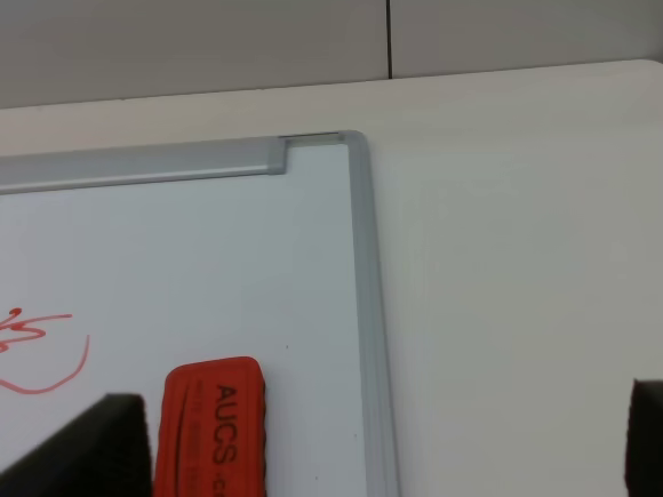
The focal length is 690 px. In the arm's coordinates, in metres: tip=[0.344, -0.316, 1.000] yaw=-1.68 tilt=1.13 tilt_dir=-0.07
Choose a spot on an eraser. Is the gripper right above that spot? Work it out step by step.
Eraser: pixel (214, 438)
Where the gripper would land: below the picture
Offset right in the picture ≈ -0.096 m
Offset up in the picture ≈ 0.123 m
Picture right, in the arm's axes = (cos(yaw), sin(yaw)) = (cos(-1.68), sin(-1.68)) = (-0.109, -0.994)
Picture up, in the arm's axes = (-sin(yaw), cos(yaw)) = (0.994, -0.109)
Move = offset right × picture right + offset up × picture up = -0.096 × (-0.109, -0.994) + 0.123 × (0.994, -0.109) = (0.133, 0.082) m
Target = tip + move = (0.344, -0.316) + (0.133, 0.082) = (0.477, -0.234) m
Distance to move = √(0.133² + 0.082²) = 0.156 m
Lined up (within 0.02 m)? 0.156 ≥ 0.02, so no
